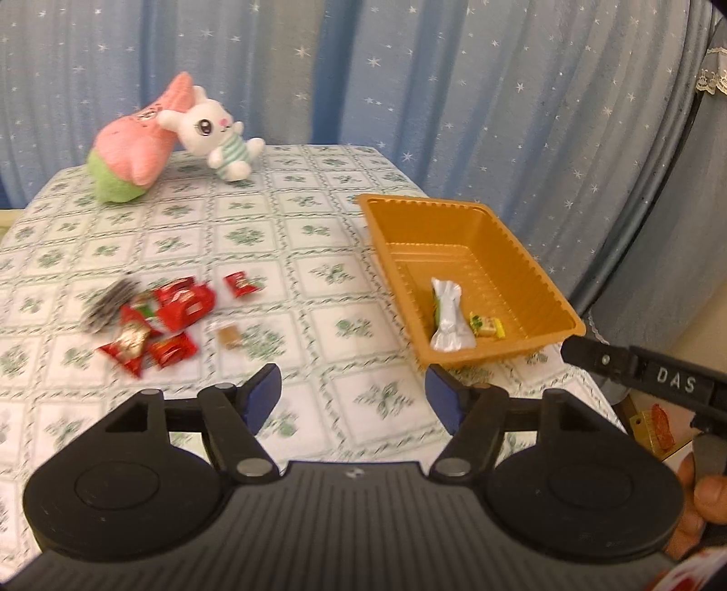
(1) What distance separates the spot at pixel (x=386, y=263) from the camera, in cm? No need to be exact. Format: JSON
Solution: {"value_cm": 34}
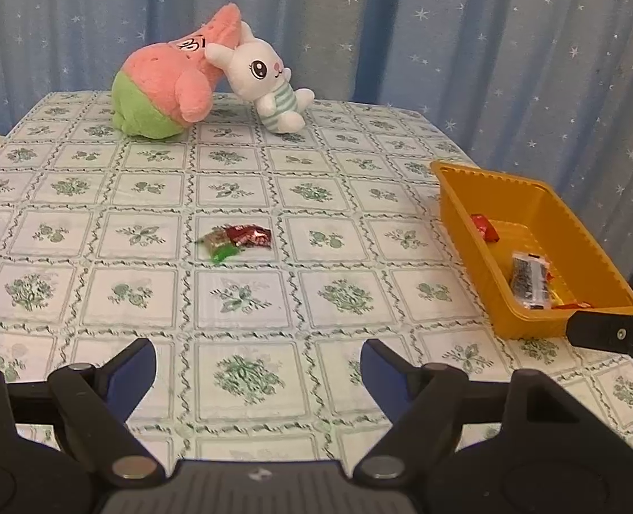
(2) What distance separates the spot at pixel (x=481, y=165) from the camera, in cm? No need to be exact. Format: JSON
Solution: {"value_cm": 102}
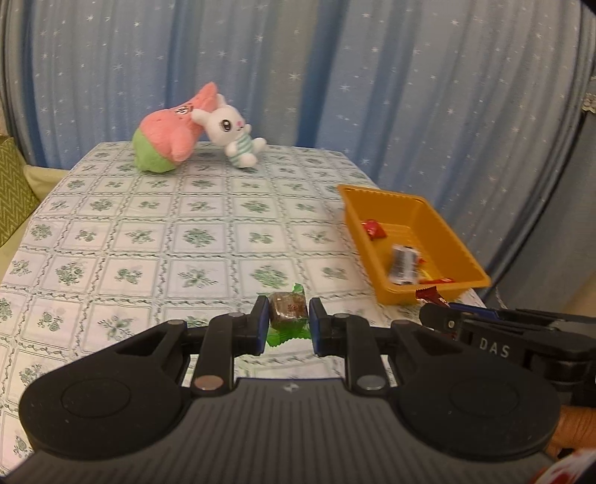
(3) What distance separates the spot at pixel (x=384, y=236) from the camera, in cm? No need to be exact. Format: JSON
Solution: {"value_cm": 52}
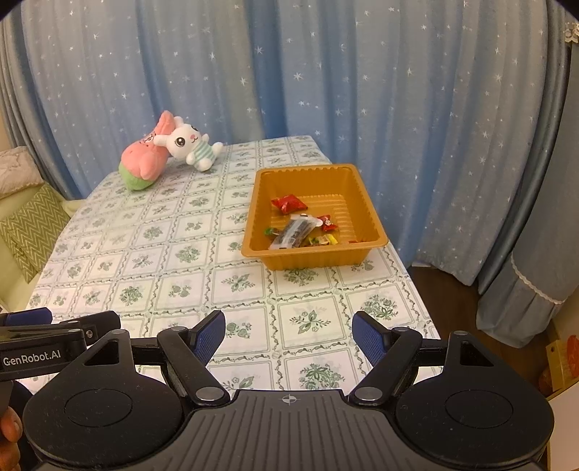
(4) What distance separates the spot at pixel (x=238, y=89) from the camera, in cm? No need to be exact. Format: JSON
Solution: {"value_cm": 77}
